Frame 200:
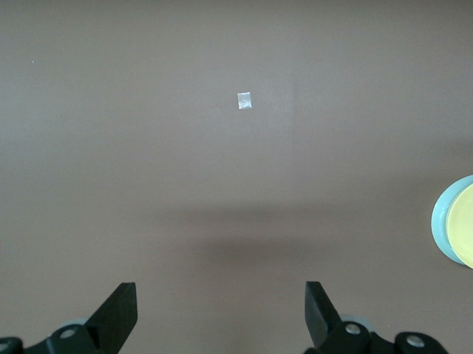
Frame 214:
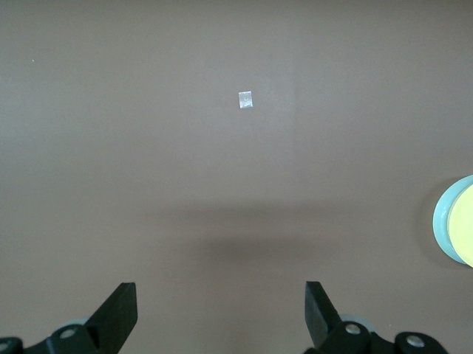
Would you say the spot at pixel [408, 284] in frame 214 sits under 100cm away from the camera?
Yes
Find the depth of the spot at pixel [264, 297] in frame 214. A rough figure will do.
59cm
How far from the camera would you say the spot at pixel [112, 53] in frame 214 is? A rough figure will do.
55cm
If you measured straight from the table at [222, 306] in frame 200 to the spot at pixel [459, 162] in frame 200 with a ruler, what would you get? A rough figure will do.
54cm
